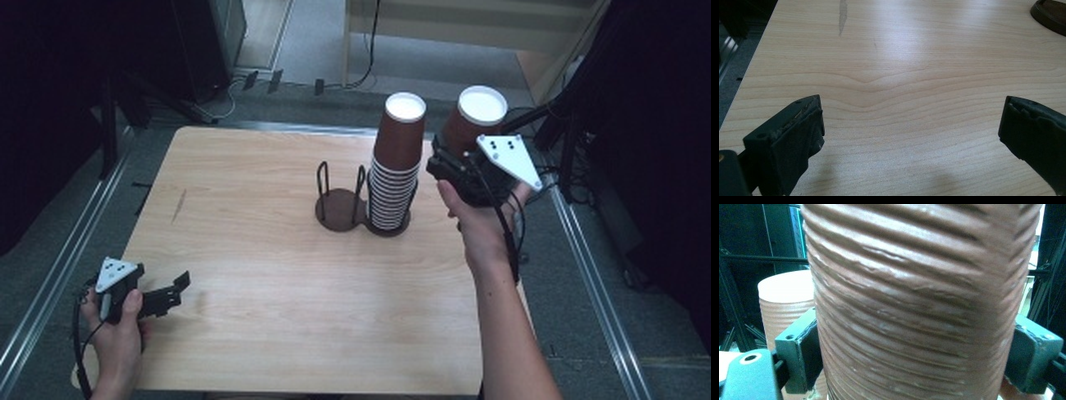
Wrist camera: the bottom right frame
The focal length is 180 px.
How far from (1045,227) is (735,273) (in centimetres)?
192.8

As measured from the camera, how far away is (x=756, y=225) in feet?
3.49

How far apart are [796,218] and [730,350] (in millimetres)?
1079

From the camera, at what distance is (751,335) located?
4.458 ft

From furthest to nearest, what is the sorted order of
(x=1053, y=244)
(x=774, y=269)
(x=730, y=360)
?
(x=774, y=269)
(x=1053, y=244)
(x=730, y=360)

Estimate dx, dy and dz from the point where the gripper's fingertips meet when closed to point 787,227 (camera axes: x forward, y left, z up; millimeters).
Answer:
(1090, 716, 515)

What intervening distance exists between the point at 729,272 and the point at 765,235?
364mm

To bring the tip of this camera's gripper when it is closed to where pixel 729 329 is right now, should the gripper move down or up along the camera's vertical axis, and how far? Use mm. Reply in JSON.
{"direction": "down", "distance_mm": 192}

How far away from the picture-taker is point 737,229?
1073mm

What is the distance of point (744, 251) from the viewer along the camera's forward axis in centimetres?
112.5

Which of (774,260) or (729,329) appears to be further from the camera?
(729,329)

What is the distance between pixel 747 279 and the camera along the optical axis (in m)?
1.20

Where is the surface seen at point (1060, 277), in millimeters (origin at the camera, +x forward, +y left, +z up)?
(1016, -969, 142)

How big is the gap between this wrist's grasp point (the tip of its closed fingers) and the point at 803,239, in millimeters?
1466

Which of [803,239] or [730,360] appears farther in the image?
[803,239]

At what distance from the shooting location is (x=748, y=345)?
4.465 ft

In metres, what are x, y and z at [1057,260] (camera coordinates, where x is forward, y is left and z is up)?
(0.991, -0.926, 0.231)

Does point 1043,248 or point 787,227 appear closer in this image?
point 1043,248

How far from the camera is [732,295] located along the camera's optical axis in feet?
3.94

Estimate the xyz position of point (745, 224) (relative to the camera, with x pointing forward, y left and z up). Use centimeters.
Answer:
(106.0, 87.8, 46.8)

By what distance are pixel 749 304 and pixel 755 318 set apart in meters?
0.12

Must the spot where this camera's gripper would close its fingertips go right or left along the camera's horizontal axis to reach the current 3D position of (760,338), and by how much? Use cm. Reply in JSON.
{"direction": "left", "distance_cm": 103.2}

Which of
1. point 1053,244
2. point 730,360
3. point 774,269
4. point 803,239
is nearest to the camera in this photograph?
point 730,360

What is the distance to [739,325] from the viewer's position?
1273mm

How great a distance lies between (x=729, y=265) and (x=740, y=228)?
0.863 feet

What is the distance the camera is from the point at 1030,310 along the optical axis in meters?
1.17

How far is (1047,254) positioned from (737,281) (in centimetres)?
197.6
